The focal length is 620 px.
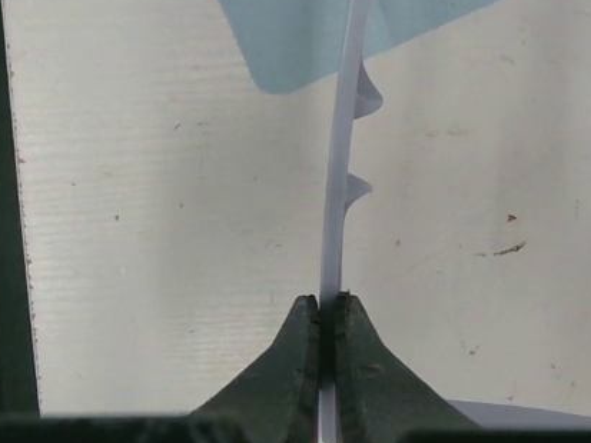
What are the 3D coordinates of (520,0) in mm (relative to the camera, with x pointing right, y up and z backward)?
(109, 107, -293)

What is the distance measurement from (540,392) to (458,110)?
158mm

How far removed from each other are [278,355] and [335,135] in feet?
0.661

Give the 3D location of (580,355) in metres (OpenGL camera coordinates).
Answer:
(0.155, -0.073, -0.323)

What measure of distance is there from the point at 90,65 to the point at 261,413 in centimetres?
23.4

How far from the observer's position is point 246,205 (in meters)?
0.292

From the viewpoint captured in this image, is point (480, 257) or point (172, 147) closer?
point (172, 147)

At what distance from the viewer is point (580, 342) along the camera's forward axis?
32.2cm

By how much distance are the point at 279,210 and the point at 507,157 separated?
0.383ft

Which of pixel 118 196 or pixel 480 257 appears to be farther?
pixel 480 257

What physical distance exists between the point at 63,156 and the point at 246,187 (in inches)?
3.21

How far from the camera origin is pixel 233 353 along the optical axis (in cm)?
30.2

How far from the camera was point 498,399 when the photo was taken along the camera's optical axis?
1.053ft

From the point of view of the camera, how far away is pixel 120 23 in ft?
0.903

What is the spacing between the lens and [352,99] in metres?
0.289

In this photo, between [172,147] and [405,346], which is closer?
[172,147]

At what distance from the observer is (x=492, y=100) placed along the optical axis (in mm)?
299

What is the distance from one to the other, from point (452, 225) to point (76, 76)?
0.616 feet

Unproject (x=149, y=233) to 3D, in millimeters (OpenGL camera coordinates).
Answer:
(-67, -6, -289)

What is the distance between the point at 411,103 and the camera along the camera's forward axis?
0.294m

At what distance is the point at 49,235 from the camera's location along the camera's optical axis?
0.284 m
